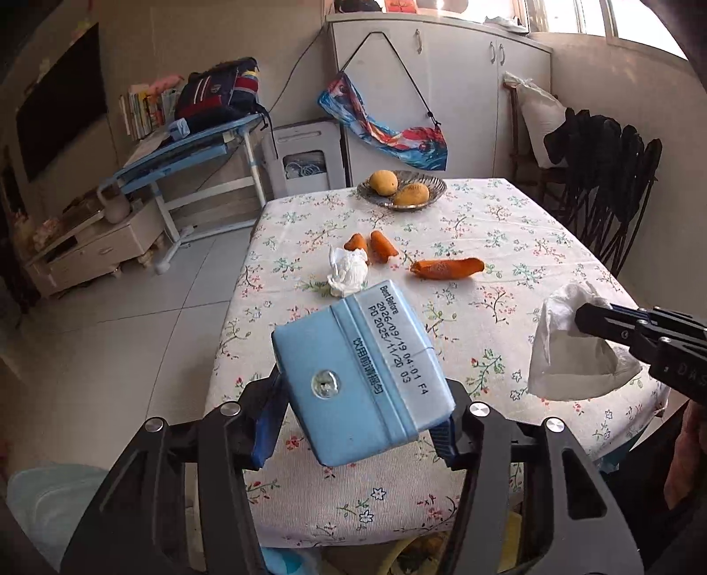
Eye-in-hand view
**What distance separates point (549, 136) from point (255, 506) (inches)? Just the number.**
51.4

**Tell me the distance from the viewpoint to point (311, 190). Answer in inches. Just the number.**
48.6

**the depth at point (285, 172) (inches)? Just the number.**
46.2

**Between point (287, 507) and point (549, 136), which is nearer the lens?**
point (287, 507)

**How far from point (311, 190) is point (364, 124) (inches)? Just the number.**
15.9

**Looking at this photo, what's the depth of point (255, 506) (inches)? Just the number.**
5.0

